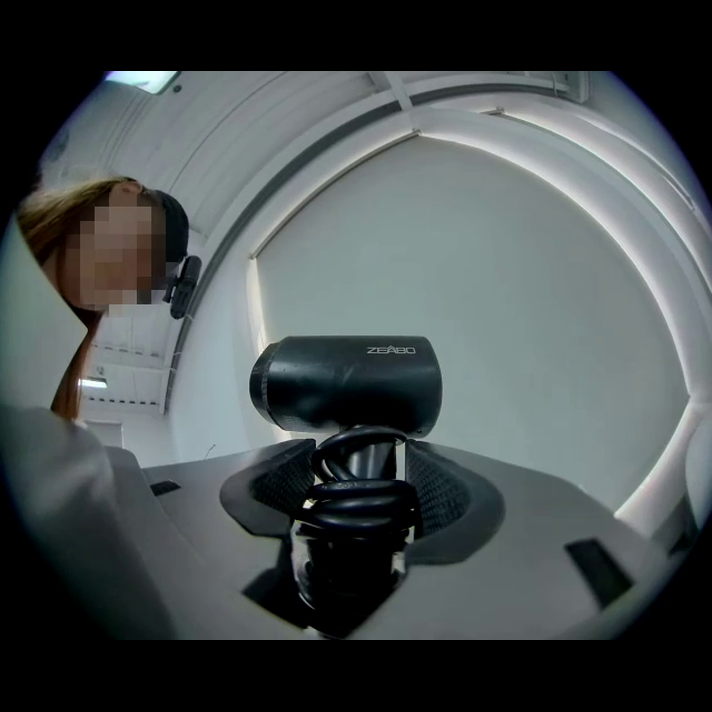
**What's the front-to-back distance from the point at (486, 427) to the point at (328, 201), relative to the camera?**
about 47.8 cm

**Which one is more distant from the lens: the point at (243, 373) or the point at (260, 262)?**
the point at (260, 262)

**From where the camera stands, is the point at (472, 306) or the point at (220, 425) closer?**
the point at (472, 306)

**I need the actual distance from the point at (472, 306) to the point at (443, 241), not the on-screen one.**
about 25.7 cm

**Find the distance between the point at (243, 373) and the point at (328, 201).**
about 110.0 cm

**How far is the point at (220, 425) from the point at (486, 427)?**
about 119.1 cm

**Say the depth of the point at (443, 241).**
about 46.9 cm

